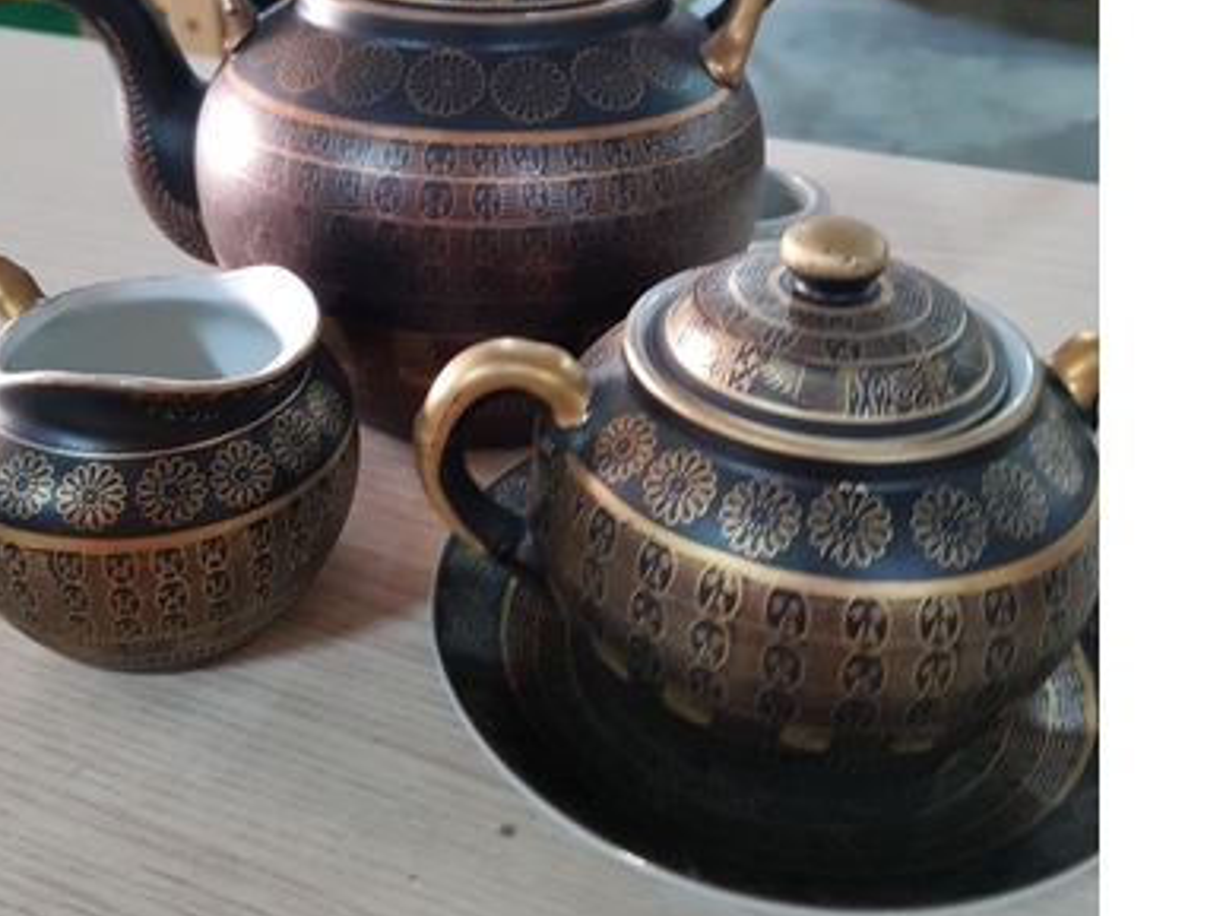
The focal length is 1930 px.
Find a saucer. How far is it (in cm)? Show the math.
Pixel: (752, 790)
Endpoints: (448, 683), (1094, 854)
Span in pixels = √((1094 − 448)² + (854 − 683)²) = 668 px
Real span ≈ 12.6 cm
Distance from the camera = focal length × real span / span in pixels = 1930 × 12.6 / 668 = 36.4 cm
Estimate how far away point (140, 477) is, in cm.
37.1
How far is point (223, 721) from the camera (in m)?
0.40
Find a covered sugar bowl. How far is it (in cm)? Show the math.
Pixel: (803, 496)
Endpoints: (416, 426), (1094, 546)
Span in pixels = √((1094 − 416)² + (546 − 426)²) = 689 px
Real span ≈ 12.2 cm
Distance from the camera = focal length × real span / span in pixels = 1930 × 12.2 / 689 = 34.2 cm
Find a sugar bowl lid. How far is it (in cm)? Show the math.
Pixel: (831, 350)
Endpoints: (628, 324), (1034, 378)
Span in pixels = √((1034 − 628)² + (378 − 324)²) = 410 px
Real span ≈ 7.4 cm
Distance from the camera = focal length × real span / span in pixels = 1930 × 7.4 / 410 = 34.8 cm
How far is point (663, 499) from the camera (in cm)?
34.4
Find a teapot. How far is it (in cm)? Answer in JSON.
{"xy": [451, 58], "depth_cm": 44.3}
